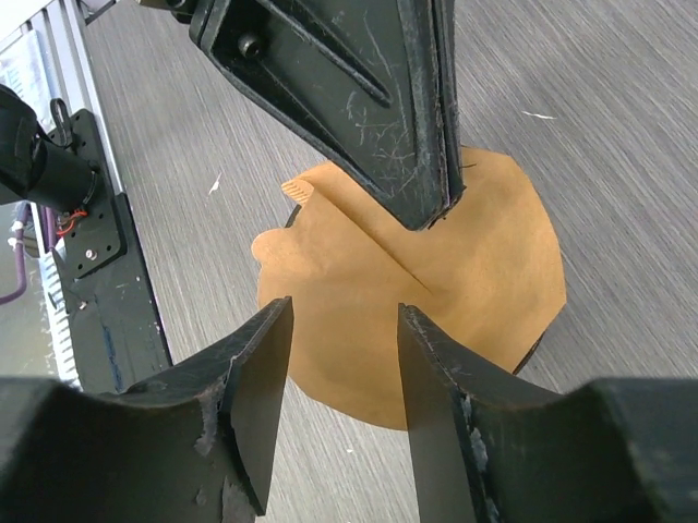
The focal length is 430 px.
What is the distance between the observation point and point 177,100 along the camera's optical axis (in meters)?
0.457

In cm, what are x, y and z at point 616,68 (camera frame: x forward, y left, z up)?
(31.4, -19.8, 14.4)

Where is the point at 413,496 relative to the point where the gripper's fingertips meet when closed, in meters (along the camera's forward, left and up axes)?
(0.147, -0.047, -0.146)

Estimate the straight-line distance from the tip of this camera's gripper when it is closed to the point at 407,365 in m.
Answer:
0.034

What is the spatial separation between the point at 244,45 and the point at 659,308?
0.291 m

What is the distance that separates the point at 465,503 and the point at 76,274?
477 millimetres

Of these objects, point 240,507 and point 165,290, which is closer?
point 240,507

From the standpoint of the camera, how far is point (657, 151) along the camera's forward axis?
0.293m

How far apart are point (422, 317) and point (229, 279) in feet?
0.948

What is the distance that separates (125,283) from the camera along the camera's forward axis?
1.384 feet

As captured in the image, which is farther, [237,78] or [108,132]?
[108,132]

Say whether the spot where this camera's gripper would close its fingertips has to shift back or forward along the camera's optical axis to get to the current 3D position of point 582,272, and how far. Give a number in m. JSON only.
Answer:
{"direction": "forward", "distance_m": 0.143}

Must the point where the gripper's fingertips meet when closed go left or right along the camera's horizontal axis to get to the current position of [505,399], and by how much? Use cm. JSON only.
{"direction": "right", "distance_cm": 2.8}

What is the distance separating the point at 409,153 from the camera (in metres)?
0.118

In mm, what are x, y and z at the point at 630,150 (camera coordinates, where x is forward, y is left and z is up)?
(298, -198, 78)

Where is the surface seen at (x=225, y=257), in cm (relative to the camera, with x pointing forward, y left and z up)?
(39.2, 11.5, 0.3)

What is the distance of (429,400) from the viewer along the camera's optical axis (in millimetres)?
90

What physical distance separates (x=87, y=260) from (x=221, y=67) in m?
0.397

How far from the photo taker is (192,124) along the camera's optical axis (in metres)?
0.441

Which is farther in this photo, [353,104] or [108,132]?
[108,132]

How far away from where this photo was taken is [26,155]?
0.374 metres

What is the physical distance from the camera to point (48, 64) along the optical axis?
0.545 metres

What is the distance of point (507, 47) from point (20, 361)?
22.14 inches

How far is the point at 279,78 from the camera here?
0.127 metres

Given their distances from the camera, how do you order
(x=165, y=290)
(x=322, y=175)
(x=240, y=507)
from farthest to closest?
(x=165, y=290)
(x=322, y=175)
(x=240, y=507)

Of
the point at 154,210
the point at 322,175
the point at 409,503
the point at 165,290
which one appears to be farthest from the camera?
the point at 154,210

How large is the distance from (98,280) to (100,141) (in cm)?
16.5
